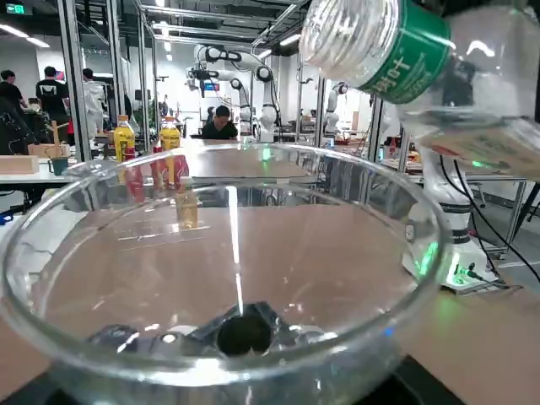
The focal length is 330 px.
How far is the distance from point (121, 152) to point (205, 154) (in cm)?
99.4

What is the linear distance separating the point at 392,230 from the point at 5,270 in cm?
11.6

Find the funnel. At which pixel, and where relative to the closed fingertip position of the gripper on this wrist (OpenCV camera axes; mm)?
(229, 254), offset (-12, -28, 3)

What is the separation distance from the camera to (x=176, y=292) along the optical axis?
0.489ft

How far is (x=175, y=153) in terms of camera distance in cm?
15.4

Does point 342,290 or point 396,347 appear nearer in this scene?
point 396,347

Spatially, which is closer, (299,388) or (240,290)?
(299,388)

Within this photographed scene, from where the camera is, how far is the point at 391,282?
0.380ft

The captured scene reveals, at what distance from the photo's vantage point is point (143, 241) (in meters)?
0.146

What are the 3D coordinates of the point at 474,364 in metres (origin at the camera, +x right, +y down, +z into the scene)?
(0.346, 0.268, 0.553)

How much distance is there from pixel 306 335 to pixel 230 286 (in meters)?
0.043

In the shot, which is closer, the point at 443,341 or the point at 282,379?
the point at 282,379

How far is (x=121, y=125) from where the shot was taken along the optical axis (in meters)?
1.030

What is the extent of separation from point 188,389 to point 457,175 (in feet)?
2.718

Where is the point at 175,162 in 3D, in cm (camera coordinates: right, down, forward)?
(-4.5, -2.1, 15.3)

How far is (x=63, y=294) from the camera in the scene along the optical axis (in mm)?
107

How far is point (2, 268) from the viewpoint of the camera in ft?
0.244

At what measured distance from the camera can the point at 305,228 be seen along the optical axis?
154 mm
